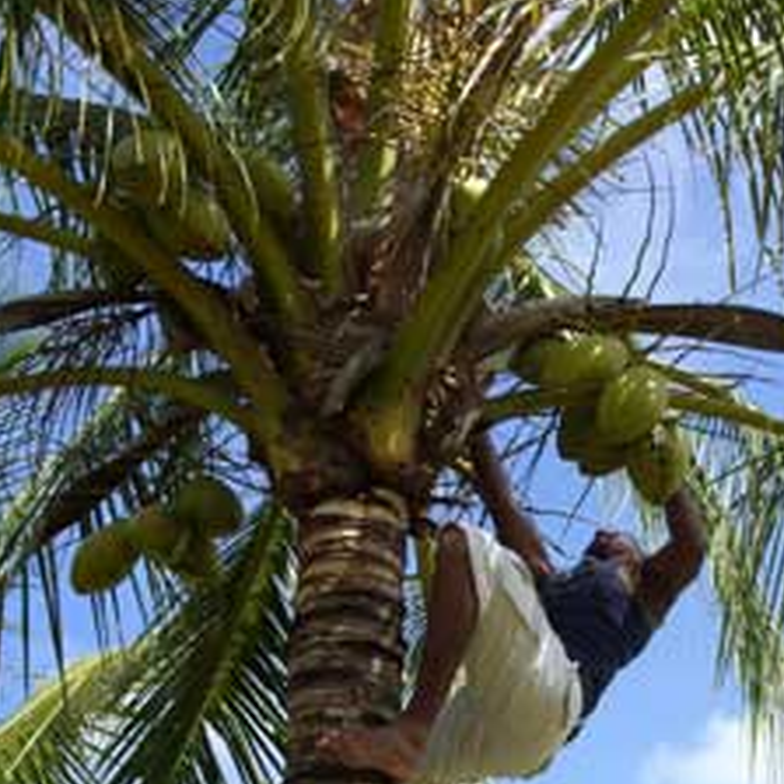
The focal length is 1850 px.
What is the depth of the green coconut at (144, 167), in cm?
437.7
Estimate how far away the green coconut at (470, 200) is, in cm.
466.0
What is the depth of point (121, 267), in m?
4.812
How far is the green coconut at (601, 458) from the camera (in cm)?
482.0
